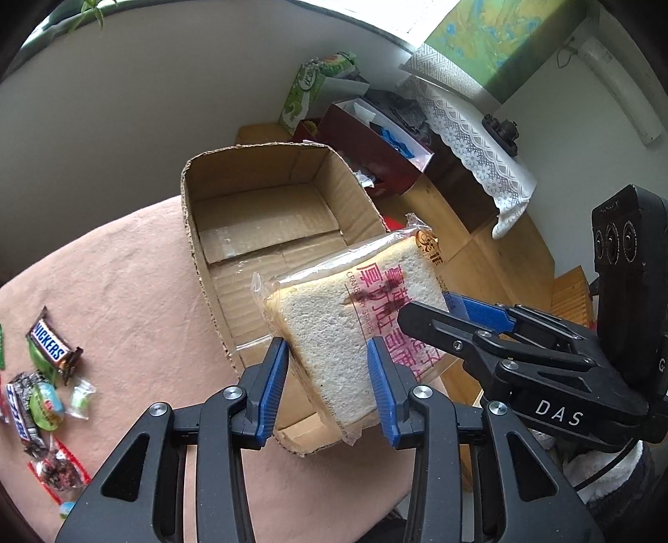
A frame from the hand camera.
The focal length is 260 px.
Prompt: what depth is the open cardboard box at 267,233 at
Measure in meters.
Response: 0.255

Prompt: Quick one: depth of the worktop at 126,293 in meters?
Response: 0.178

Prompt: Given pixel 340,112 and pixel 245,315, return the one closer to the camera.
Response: pixel 245,315

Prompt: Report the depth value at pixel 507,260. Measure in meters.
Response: 1.039

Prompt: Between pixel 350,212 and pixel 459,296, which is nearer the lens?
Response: pixel 459,296

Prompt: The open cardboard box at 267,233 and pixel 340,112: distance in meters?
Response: 0.504

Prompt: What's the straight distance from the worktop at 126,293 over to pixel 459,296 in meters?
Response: 0.272

